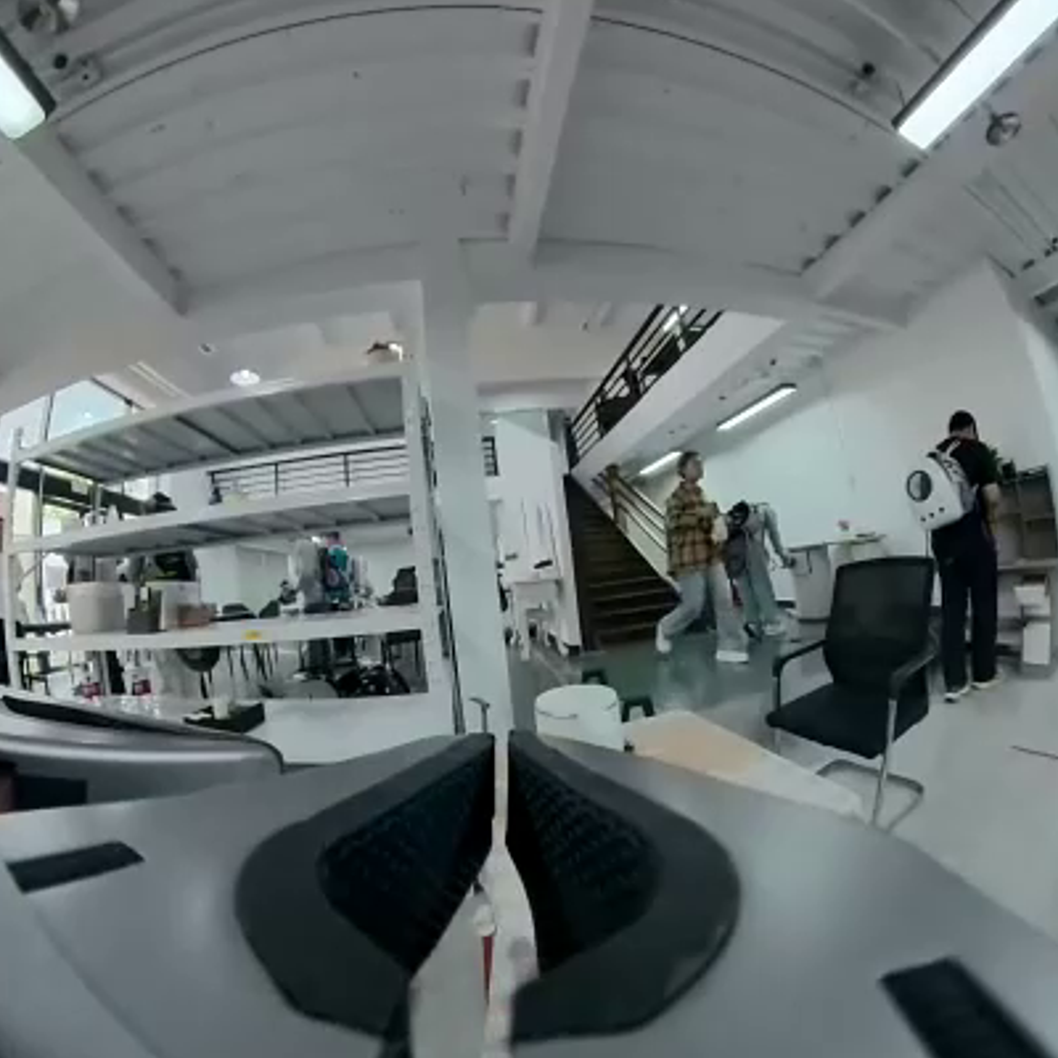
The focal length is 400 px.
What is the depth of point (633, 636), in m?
3.79
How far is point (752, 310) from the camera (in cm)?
216.4
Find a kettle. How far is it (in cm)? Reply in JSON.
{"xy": [575, 712], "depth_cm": 55.0}
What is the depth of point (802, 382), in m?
3.38
